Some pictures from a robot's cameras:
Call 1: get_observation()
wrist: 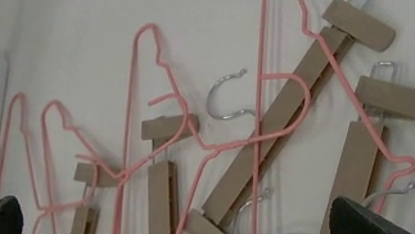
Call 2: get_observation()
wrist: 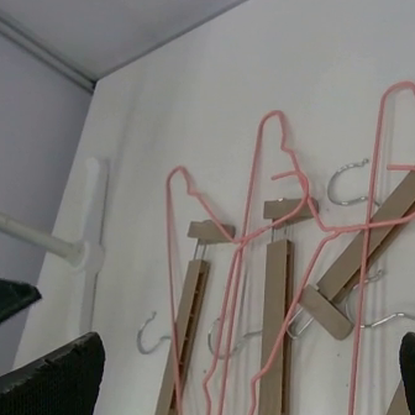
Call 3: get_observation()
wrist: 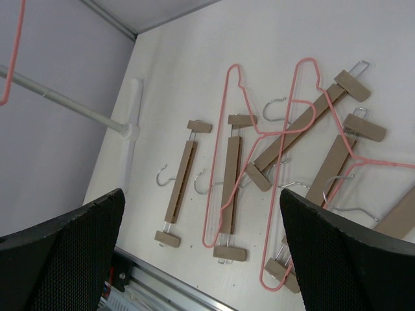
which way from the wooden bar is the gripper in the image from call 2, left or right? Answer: right
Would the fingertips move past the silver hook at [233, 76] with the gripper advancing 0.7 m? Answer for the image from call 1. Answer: yes
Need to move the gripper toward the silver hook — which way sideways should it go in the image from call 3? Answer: right
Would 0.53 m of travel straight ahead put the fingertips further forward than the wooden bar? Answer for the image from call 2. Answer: yes
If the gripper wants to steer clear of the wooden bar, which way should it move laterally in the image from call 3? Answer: right
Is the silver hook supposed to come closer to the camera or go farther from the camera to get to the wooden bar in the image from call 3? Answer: farther
